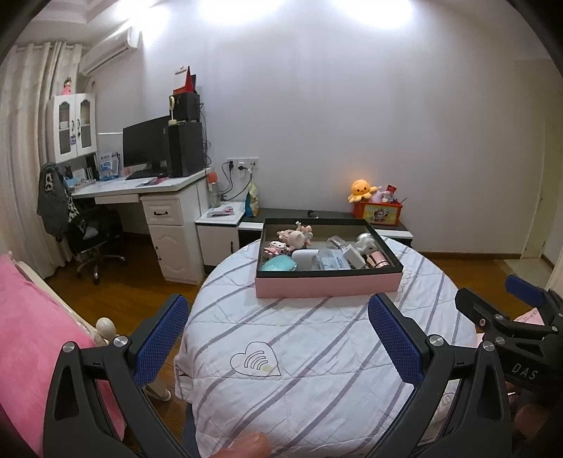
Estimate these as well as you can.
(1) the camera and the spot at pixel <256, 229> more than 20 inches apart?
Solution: Yes.
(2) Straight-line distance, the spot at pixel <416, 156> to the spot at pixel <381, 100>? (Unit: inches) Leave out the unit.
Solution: 20.0
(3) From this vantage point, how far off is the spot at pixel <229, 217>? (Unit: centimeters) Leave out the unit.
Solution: 144.3
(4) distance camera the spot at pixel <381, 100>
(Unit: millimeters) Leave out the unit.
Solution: 1229
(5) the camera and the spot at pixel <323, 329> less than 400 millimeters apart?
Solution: Yes.
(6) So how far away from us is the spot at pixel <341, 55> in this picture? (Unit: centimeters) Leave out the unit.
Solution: 112.7
